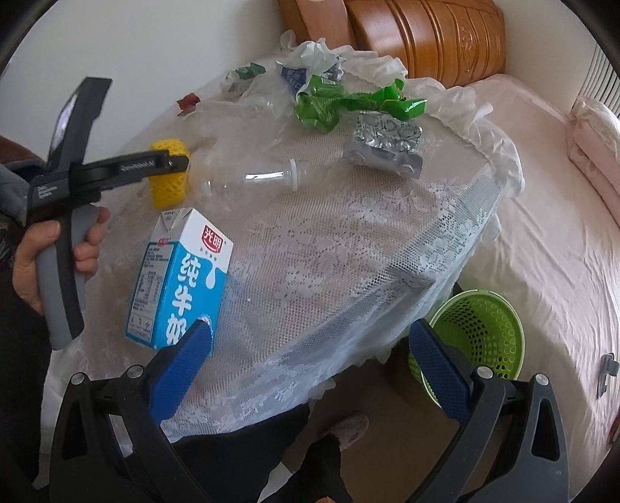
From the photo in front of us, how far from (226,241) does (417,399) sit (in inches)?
38.36

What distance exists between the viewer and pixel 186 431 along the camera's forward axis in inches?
6.28

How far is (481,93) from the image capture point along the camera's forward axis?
0.685 m

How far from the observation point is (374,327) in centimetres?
27.1

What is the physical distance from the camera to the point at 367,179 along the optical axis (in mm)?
218

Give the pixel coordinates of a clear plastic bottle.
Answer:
(248,179)

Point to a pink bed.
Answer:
(543,231)

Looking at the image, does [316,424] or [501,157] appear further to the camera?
[316,424]

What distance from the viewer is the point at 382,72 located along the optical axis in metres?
0.280

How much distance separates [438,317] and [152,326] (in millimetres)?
463

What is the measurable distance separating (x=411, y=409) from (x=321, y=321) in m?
0.919

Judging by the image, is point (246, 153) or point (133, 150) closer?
point (246, 153)

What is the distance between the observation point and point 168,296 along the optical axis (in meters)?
0.137

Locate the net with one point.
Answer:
[167,181]

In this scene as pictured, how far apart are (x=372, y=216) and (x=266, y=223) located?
0.096 meters

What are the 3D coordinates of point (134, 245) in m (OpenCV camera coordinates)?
(-0.225, -0.013, 0.249)

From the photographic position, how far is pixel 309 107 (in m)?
0.231

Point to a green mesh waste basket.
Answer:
[476, 336]

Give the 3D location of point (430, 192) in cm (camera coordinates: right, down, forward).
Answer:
(11.3, -5.8, 19.8)

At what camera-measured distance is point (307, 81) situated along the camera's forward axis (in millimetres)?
252

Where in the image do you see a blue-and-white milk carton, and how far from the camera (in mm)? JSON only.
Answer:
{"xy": [179, 277], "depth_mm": 148}

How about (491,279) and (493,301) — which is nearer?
(493,301)
